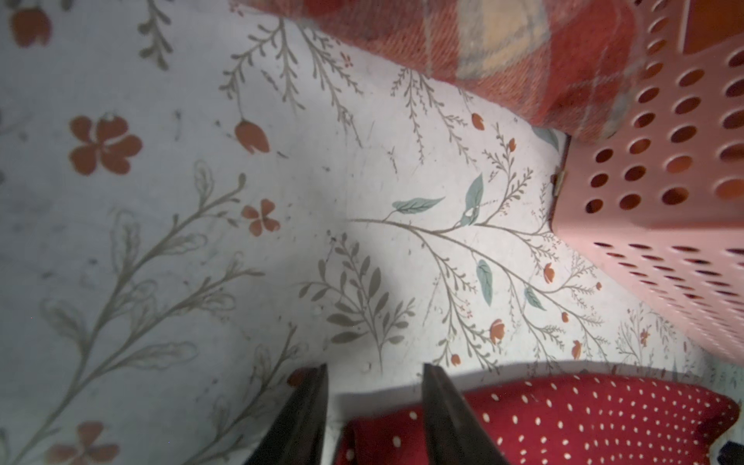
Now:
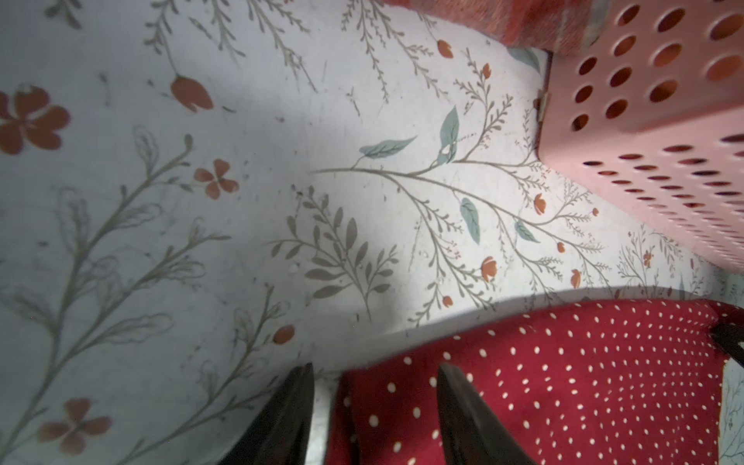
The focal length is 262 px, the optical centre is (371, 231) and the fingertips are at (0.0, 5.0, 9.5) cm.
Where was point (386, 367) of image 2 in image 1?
[392, 419]
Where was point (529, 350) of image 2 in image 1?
[530, 420]
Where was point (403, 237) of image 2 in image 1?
[422, 291]
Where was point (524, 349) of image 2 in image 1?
[526, 419]
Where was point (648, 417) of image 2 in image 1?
out of view
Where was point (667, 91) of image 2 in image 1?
[679, 197]
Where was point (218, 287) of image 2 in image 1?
[245, 322]
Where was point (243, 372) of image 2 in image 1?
[254, 411]
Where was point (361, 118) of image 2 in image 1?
[397, 175]
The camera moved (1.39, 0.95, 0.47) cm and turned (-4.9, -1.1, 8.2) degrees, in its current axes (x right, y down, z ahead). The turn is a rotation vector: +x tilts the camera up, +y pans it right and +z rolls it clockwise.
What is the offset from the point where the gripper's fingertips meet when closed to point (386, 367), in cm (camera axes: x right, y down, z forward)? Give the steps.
In image 1: (392, 419)
Lens distortion: small
Corrected for the turn = (392, 419) rotated by (4.9, 1.1, -8.2) degrees = (419, 383)
Parallax in x = 419 − 386 = 33 px
Pixels from centre = 419 − 371 = 48 px
Depth = (focal length × move right − pixels from centre × move ahead) / parallax = (262 × 1.39 − 48 × 0.47) / 33 = (364.18 − 22.56) / 33 = 341.62 / 33 = 10.4 cm
Right of the camera ≈ 0.6 cm
Down from the camera ≈ 5.0 cm
From the fingertips = (right, down, depth) − fingertips = (0.6, 5.0, 10.4) − (0.0, 5.0, 9.5) = (0.6, 0.0, 0.9) cm
Between the fingers? maybe
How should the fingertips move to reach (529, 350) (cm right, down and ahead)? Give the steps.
In image 1: (530, 420)
Lens distortion: small
Corrected for the turn = (530, 420) rotated by (4.9, 1.1, -8.2) degrees = (551, 367)
Parallax in x = 551 − 529 = 22 px
Pixels from centre = 551 − 371 = 180 px
Depth = (focal length × move right − pixels from centre × move ahead) / parallax = (262 × 1.39 − 180 × 0.47) / 22 = (364.18 − 84.6) / 22 = 279.58 / 22 = 12.7 cm
Right of the camera ≈ 7.7 cm
Down from the camera ≈ 5.4 cm
From the fingertips = (right, down, depth) − fingertips = (7.7, 5.4, 12.7) − (0.0, 5.0, 9.5) = (7.7, 0.4, 3.2) cm
Between the fingers? no
